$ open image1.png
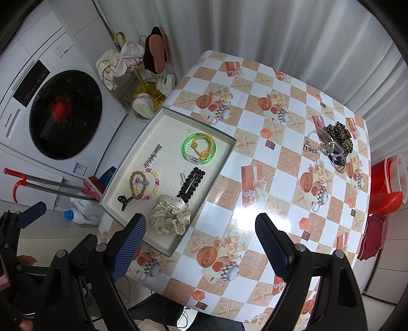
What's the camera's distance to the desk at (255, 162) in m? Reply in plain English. Depth: 0.360m.
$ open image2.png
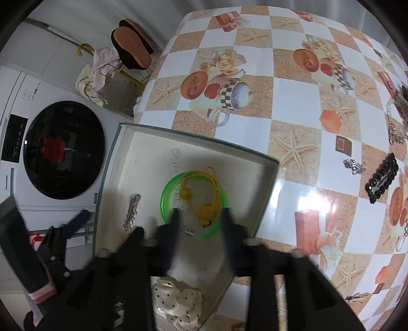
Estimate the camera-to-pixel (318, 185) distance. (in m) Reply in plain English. About 0.133m from the camera.
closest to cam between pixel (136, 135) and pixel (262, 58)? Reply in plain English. That's pixel (262, 58).
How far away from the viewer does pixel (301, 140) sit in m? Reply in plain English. It's about 0.146m away.
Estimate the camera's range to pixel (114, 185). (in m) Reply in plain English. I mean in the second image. 0.225m from the camera.
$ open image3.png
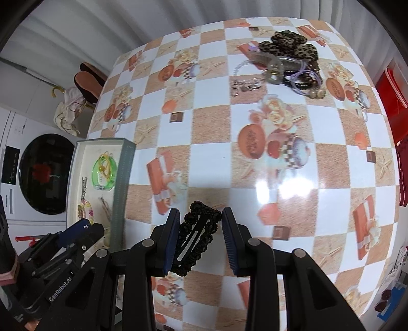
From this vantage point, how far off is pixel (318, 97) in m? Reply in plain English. It's about 0.179m away.
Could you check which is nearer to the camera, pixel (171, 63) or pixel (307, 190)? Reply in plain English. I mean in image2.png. Pixel (307, 190), it seems.
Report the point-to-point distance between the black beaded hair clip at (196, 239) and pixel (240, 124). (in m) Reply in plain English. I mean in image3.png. About 0.178m apart.
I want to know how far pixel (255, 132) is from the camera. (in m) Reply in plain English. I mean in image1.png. 0.380m.
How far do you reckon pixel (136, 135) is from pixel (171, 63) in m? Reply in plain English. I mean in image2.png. Around 0.145m.
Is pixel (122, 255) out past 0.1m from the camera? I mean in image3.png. No
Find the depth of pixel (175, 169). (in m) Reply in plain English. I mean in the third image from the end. Pixel (175, 169) sits about 0.362m away.
